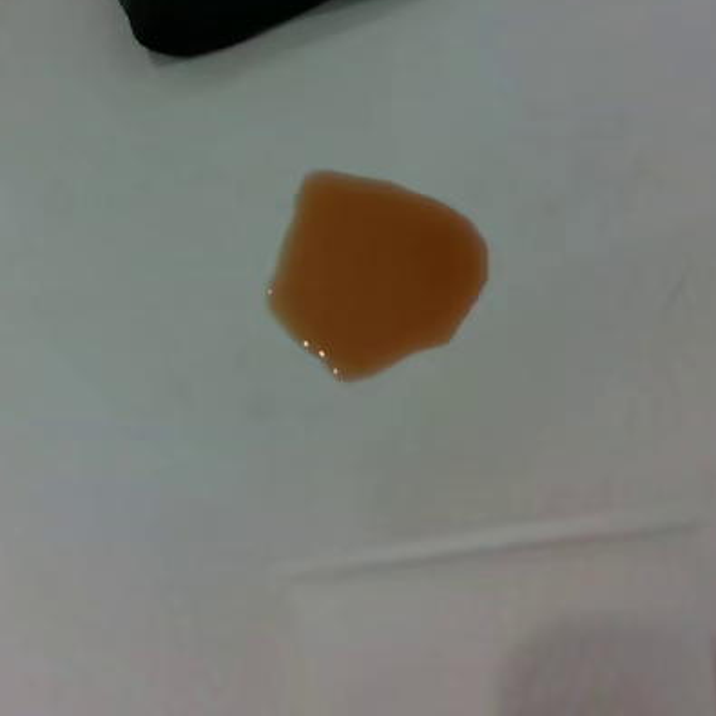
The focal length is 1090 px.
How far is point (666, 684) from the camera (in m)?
0.21
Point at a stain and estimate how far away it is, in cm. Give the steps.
Pixel: (381, 272)
Edge pixels: (282, 247), (462, 319)
Apparent size = sqrt((462 - 282)**2 + (319 - 247)**2) = 194 px
True size ~ 4.3 cm
Depth = focal length * true size / apparent size = 1090 * 4.3 / 194 = 24.2 cm
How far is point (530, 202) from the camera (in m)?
0.25
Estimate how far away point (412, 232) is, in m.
0.25
